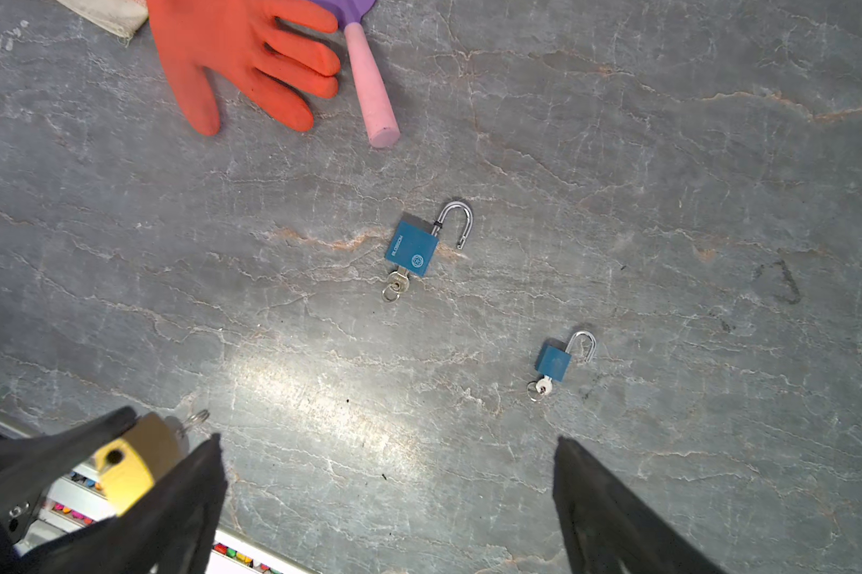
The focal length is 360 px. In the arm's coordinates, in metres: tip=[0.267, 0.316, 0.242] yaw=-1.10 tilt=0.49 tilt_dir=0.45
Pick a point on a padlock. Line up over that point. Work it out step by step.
Padlock: pixel (134, 462)
Going straight down, the gripper lands at: (381, 319)
Gap right in the image ≈ -0.070 m
Gap up in the image ≈ -0.004 m
Image right, in the arm's axes = (cos(yaw), sin(yaw)) = (cos(-1.10), sin(-1.10)) = (0.454, -0.891)
Image up, in the arm's axes = (-sin(yaw), cos(yaw)) = (0.891, 0.454)
Move = gap right × image right + gap up × image up = -0.070 × (0.454, -0.891) + (-0.004) × (0.891, 0.454) = (-0.035, 0.061) m
Target = tip + move = (0.267, 0.316) + (-0.035, 0.061) = (0.232, 0.377) m
Length of the move = √((-0.035)² + 0.061²) = 0.070 m
Lined up before the move (within 0.02 m)? 0.070 ≥ 0.02, so no
